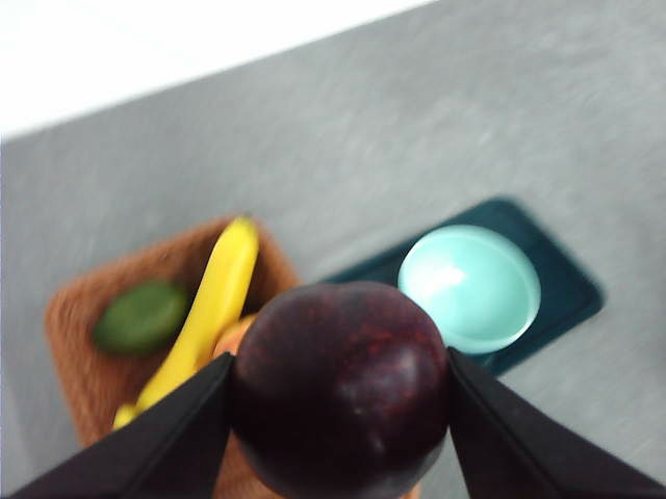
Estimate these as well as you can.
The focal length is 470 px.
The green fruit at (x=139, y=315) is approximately 5.7 cm in width.
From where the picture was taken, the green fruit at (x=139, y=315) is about 39.1 cm away.
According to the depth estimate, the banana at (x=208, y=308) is 39.2 cm from the camera.
